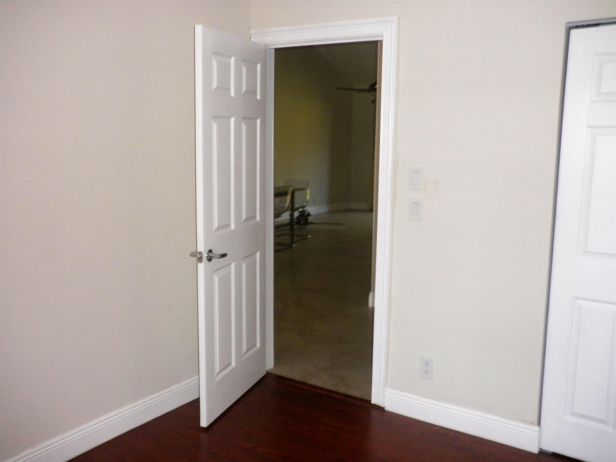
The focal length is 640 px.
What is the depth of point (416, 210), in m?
3.383
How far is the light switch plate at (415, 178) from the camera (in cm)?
336.6
